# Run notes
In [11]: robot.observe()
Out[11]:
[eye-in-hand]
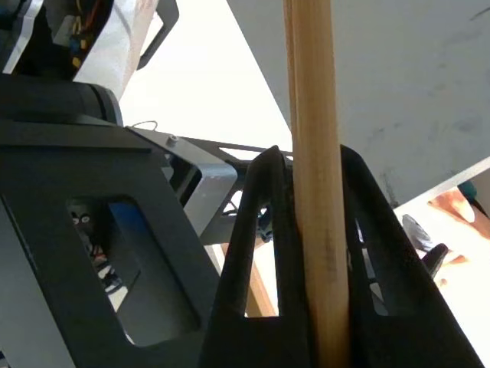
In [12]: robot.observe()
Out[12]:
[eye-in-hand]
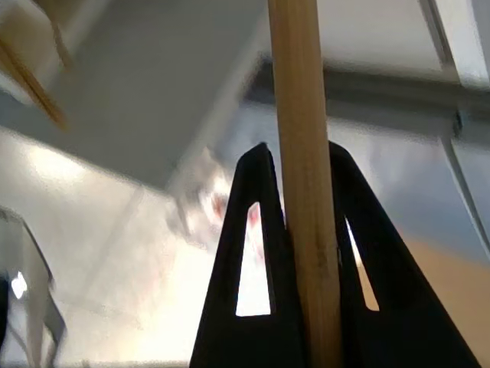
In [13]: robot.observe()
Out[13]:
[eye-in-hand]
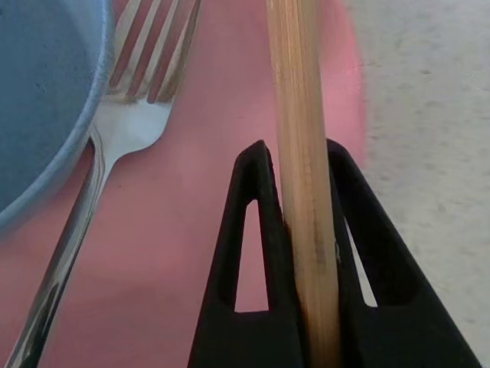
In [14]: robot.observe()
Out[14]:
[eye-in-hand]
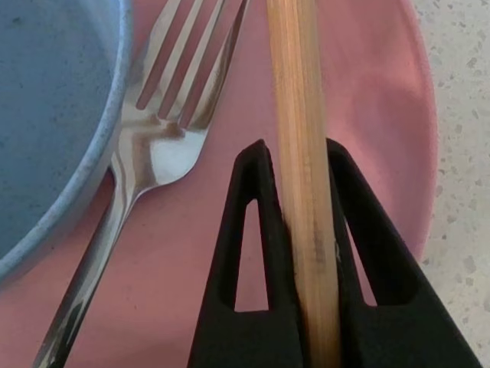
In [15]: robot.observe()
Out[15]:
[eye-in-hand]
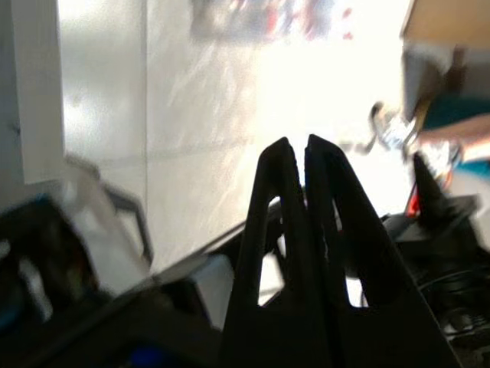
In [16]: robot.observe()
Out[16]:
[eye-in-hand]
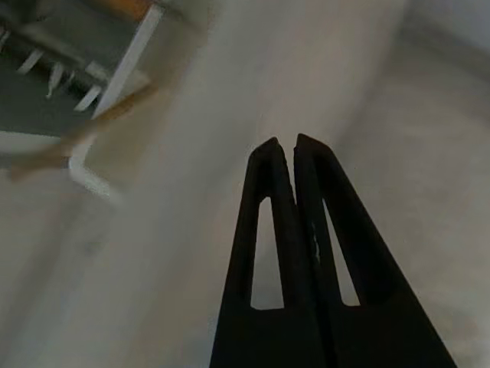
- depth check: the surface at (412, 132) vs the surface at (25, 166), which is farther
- Of the surface at (412, 132) and the surface at (25, 166), the one sitting further away is the surface at (412, 132).
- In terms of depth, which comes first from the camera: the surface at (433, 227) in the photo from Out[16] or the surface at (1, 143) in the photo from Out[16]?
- Between the surface at (433, 227) in the photo from Out[16] and the surface at (1, 143) in the photo from Out[16], the one closer to the camera is the surface at (1, 143) in the photo from Out[16].
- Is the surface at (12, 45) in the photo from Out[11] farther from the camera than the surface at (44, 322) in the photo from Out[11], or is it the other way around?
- Given the surface at (12, 45) in the photo from Out[11] and the surface at (44, 322) in the photo from Out[11], the farther one from the lens is the surface at (12, 45) in the photo from Out[11].
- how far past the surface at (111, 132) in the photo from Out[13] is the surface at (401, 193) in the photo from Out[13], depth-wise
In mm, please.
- Relative to the camera, the surface at (401, 193) in the photo from Out[13] is deeper than the surface at (111, 132) in the photo from Out[13] by 39 millimeters.
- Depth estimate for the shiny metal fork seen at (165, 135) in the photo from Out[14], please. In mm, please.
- Along the camera's viewing axis, the shiny metal fork seen at (165, 135) in the photo from Out[14] is 149 millimeters out.
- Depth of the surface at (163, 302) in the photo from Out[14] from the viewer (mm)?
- In camera coordinates, the surface at (163, 302) in the photo from Out[14] has a depth of 145 millimeters.
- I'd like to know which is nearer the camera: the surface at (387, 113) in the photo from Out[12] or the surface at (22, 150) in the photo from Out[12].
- Measured from the camera, the closer of the surface at (387, 113) in the photo from Out[12] and the surface at (22, 150) in the photo from Out[12] is the surface at (387, 113) in the photo from Out[12].
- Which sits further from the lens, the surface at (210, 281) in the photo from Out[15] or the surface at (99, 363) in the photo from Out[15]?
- Of the surface at (99, 363) in the photo from Out[15] and the surface at (210, 281) in the photo from Out[15], the more distant from the viewpoint is the surface at (210, 281) in the photo from Out[15].
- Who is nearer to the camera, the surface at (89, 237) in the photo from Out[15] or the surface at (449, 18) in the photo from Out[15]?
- In the depth comparison of the surface at (89, 237) in the photo from Out[15] and the surface at (449, 18) in the photo from Out[15], the closer one is the surface at (89, 237) in the photo from Out[15].
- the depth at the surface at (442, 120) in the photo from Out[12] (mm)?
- Relative to the camera, the surface at (442, 120) in the photo from Out[12] sits at a depth of 726 millimeters.
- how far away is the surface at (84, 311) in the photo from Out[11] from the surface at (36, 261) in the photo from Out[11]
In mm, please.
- The actual distance between the surface at (36, 261) in the photo from Out[11] and the surface at (84, 311) in the photo from Out[11] is close to 50 millimeters.
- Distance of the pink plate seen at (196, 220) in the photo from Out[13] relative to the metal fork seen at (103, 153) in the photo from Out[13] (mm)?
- Measured in 3D, the distance from the metal fork seen at (103, 153) in the photo from Out[13] to the pink plate seen at (196, 220) in the photo from Out[13] is 38 millimeters.
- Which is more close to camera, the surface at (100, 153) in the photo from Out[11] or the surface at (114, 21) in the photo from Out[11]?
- Between the surface at (114, 21) in the photo from Out[11] and the surface at (100, 153) in the photo from Out[11], the nearer to the camera turns out to be the surface at (100, 153) in the photo from Out[11].
